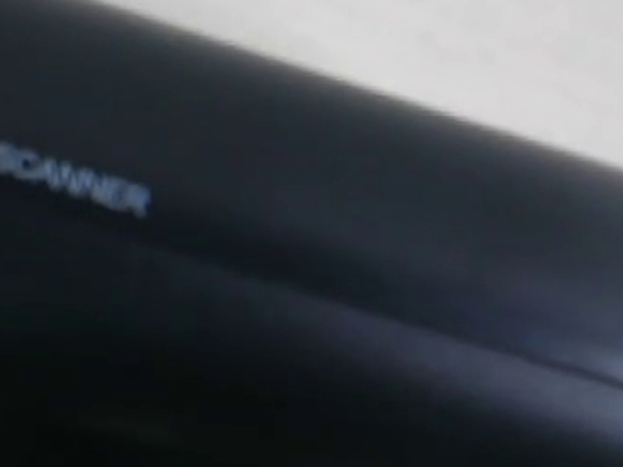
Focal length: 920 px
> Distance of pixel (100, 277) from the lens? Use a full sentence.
The estimated depth of pixel (100, 277) from the camera is 7.3 cm.
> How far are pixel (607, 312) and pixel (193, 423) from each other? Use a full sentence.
From pixel (607, 312) to pixel (193, 423) it is 3.5 cm.
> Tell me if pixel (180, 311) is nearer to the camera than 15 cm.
yes
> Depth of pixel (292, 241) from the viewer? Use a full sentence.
Pixel (292, 241) appears at a camera distance of 7.5 cm.
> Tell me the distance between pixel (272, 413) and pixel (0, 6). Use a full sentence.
Measured in 3D, the distance from pixel (272, 413) to pixel (0, 6) is 4.0 cm.
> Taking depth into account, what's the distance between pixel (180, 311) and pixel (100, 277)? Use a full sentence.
A straight line from pixel (180, 311) to pixel (100, 277) would be 0.7 cm long.
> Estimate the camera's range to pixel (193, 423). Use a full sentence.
The depth at pixel (193, 423) is 7.9 cm.
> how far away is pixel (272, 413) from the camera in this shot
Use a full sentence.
The range from the camera to pixel (272, 413) is 7.7 cm.
